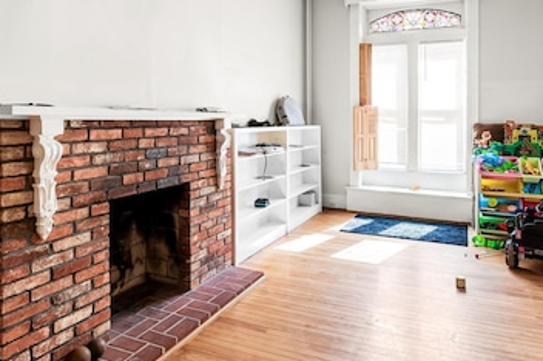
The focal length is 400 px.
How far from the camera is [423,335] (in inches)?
102

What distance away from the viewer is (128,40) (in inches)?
96.0

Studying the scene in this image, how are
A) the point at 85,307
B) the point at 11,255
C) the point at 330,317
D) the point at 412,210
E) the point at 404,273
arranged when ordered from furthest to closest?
the point at 412,210 → the point at 404,273 → the point at 330,317 → the point at 85,307 → the point at 11,255

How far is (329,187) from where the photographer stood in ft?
19.1

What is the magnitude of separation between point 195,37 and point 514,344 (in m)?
2.92

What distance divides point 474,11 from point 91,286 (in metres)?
4.94

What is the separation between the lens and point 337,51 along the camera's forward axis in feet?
18.0

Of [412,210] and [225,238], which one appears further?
[412,210]

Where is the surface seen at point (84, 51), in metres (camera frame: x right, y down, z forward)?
(-1.02, -0.71, 2.18)

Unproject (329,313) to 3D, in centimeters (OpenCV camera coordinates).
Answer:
(41, 88, 288)

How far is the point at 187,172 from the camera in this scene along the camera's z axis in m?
3.01

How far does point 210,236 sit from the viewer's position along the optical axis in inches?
130

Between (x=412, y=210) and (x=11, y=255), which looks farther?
(x=412, y=210)

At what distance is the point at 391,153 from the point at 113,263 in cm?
393

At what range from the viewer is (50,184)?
2.00 m

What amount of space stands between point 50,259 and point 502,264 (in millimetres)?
3598

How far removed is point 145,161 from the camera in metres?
2.63

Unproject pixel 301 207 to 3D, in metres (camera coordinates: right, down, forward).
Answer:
(0.41, 0.32, 5.39)

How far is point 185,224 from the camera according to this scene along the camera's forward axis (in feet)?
10.1

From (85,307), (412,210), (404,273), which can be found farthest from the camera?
(412,210)

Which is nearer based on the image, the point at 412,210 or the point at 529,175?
the point at 529,175

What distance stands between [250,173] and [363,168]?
5.84ft

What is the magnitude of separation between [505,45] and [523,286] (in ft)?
9.60
